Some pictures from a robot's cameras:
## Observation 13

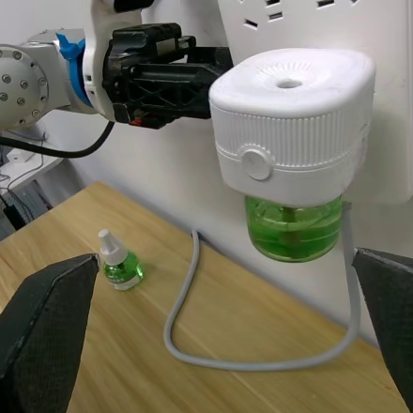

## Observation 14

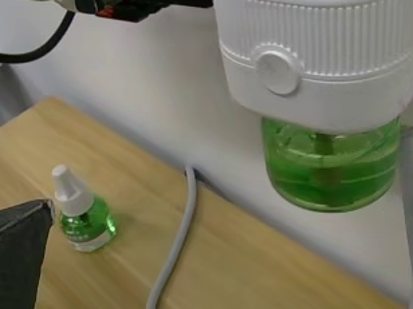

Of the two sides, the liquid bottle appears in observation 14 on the left.
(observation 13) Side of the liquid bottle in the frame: left.
